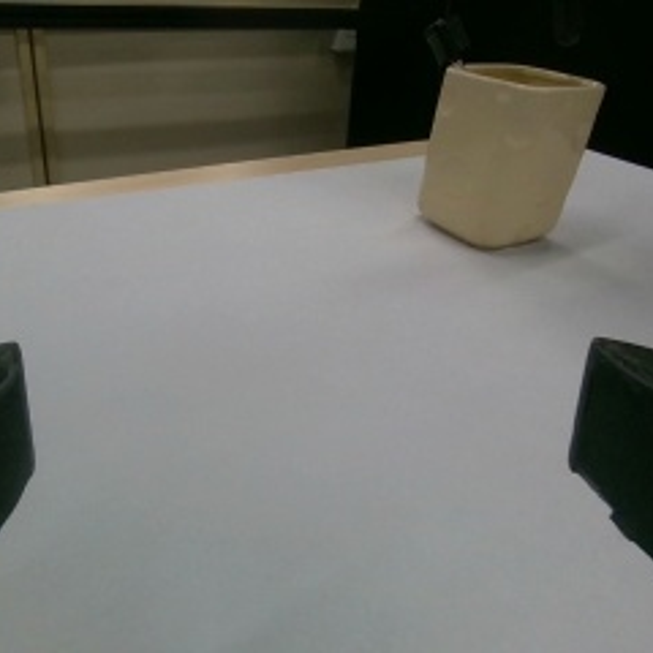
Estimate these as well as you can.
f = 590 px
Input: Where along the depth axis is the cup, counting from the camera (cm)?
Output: 37.0
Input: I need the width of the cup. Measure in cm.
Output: 9.7
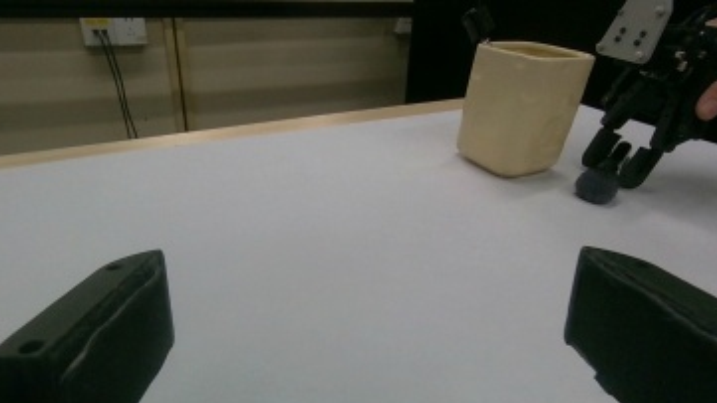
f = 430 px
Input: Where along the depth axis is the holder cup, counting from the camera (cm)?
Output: 36.8
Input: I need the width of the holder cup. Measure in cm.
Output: 9.8
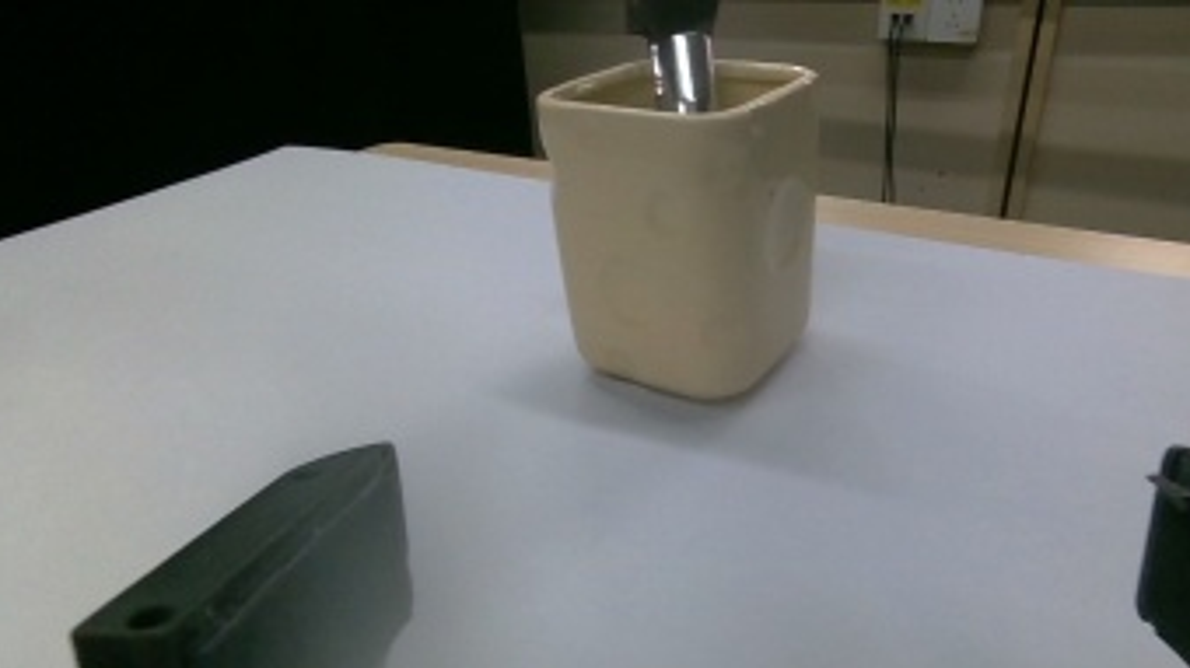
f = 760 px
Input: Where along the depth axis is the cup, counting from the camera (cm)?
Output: 24.5
